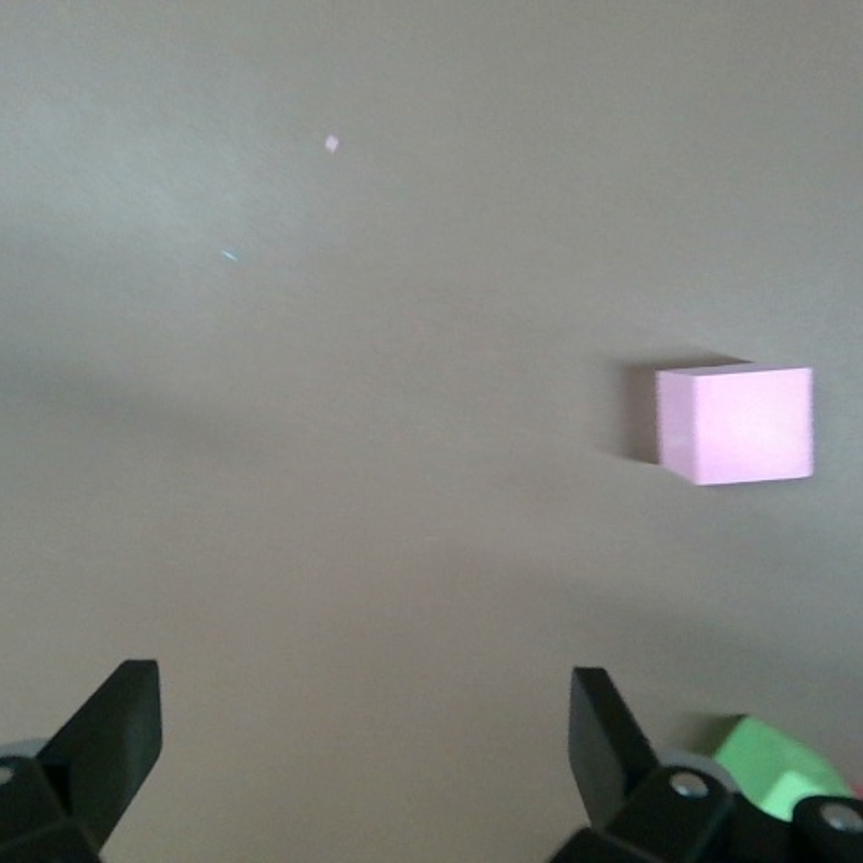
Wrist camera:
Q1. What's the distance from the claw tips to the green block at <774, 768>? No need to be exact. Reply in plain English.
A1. The green block at <774, 768> is located 14 in from the end effector's fingertips.

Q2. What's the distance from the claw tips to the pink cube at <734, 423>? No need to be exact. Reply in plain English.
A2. The pink cube at <734, 423> is located 11 in from the end effector's fingertips.

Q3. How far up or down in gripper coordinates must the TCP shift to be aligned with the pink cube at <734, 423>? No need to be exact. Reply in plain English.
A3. In the gripper frame, the vertical correction needed to align with the pink cube at <734, 423> is 2 in up.

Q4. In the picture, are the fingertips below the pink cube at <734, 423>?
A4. Yes.

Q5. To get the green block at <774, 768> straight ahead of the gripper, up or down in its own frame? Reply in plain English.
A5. For pointing at the green block at <774, 768>, the required vertical shift in the gripper's own frame is down.

